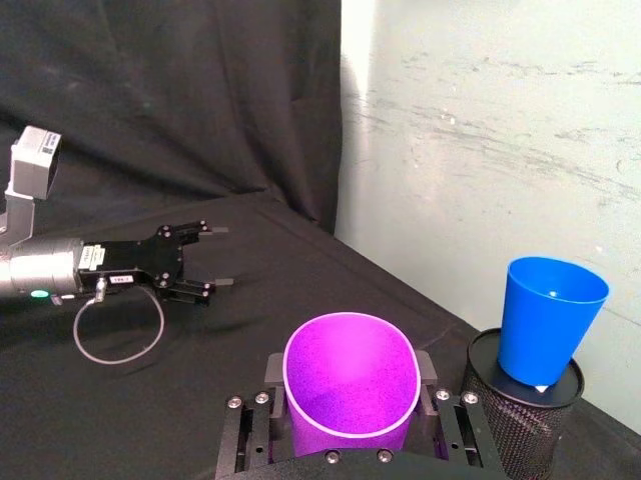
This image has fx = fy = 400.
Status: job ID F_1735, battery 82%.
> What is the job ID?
The job ID is F_1735.
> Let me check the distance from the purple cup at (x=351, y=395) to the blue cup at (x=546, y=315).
about 15.9 cm
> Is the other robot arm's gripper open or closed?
The other arm's gripper is open, with its fingers apart.
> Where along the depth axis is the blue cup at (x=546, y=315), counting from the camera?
about 25.6 cm
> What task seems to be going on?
A robot seems to be picking up and moving cups.
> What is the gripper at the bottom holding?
It is holding a purple cup between its fingers.
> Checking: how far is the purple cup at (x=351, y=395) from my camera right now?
about 17.3 cm
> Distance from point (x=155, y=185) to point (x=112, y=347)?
about 43.3 cm
